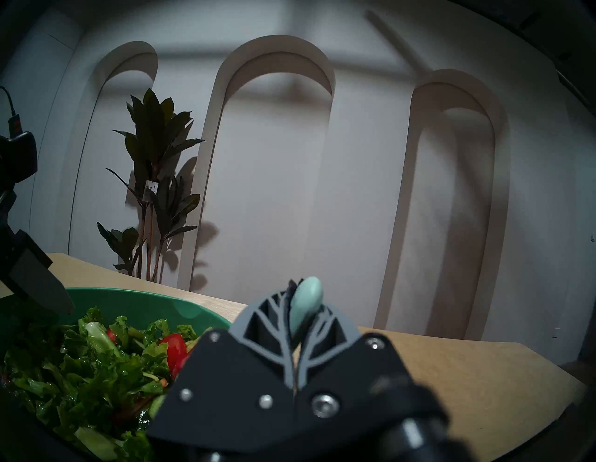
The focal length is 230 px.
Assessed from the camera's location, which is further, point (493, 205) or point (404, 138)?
point (493, 205)

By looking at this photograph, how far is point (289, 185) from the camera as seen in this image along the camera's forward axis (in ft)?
5.17

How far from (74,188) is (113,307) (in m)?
2.33

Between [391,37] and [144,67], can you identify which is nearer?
[391,37]

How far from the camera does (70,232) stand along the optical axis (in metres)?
1.69

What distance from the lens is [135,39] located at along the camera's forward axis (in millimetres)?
1435

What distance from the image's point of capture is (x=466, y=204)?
1.50 metres

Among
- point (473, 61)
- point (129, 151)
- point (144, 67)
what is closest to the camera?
point (129, 151)

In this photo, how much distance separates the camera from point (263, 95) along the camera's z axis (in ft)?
5.18

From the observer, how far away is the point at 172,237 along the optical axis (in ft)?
4.70

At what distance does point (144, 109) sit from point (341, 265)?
4.685ft

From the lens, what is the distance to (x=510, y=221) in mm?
1290

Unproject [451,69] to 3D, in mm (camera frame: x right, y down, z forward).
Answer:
(1099, -1134, 1323)

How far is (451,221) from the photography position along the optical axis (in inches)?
59.56

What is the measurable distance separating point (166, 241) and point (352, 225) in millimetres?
1196

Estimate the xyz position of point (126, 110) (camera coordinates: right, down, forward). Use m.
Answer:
(-1.410, -1.010, 1.637)

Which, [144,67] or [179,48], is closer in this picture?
[179,48]

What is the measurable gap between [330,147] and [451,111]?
103.8 cm

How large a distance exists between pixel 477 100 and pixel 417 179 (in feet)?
2.87

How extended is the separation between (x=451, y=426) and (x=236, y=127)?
1806mm

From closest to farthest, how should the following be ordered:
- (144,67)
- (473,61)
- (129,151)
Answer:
(129,151) < (473,61) < (144,67)

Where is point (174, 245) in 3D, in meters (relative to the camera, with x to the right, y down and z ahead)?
(-0.785, 0.091, 1.435)

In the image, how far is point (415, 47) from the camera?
1329 millimetres
